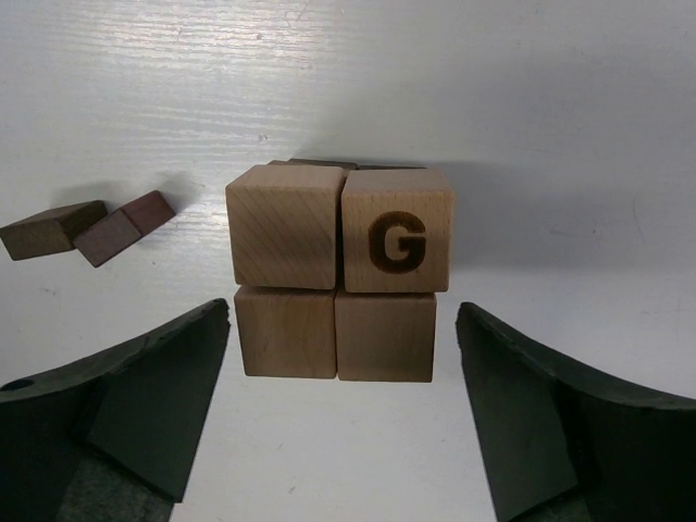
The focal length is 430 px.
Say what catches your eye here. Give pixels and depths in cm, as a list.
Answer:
- wood block tower (337, 272): 13.1 cm

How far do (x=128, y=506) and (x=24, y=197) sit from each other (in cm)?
17.4

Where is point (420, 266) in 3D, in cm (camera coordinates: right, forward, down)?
(1.8, 12.0, 0.2)

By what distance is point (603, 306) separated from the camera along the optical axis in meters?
0.202

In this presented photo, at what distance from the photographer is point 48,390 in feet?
0.235

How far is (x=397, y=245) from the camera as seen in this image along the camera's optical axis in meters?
0.118

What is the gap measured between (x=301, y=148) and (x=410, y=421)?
156mm

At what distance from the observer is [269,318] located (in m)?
0.129

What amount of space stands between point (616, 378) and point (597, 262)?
12.8 cm

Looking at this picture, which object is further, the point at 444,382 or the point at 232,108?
the point at 444,382

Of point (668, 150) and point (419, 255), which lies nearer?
point (419, 255)

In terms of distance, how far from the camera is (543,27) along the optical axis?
6.28 inches

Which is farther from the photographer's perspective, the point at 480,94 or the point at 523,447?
the point at 480,94

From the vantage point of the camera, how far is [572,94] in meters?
0.168

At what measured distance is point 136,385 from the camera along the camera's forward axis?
9.0cm

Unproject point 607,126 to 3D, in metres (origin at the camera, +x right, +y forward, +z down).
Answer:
(0.102, 0.171, -0.054)

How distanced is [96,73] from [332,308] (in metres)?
0.145

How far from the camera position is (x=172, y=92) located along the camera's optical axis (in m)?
0.177
